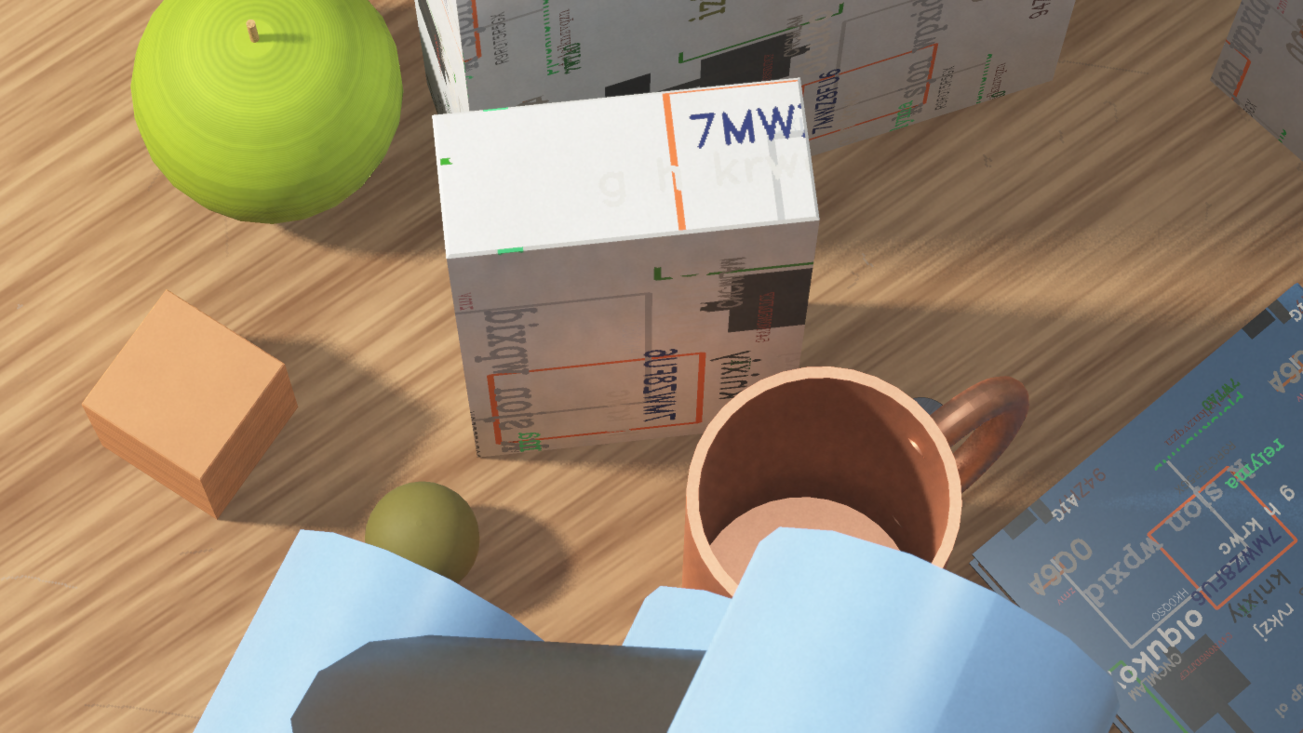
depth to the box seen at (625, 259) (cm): 85
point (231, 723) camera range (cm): 81
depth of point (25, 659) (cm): 97
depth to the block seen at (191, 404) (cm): 95
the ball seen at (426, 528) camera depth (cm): 95
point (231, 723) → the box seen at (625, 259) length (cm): 15
